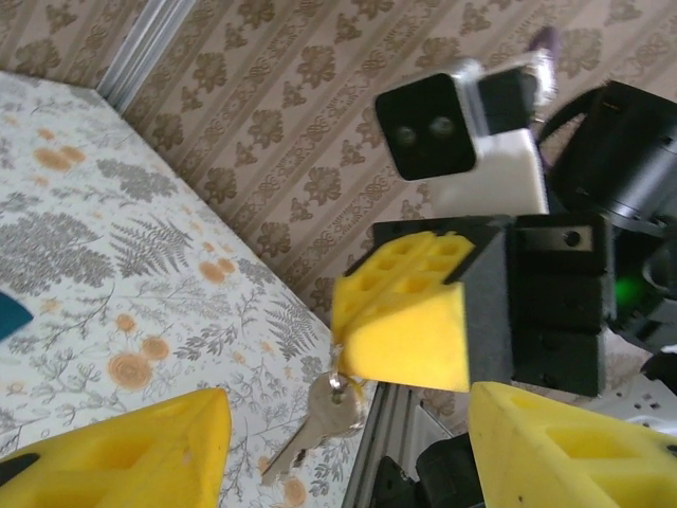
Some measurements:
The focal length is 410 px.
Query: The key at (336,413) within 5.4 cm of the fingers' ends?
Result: Yes
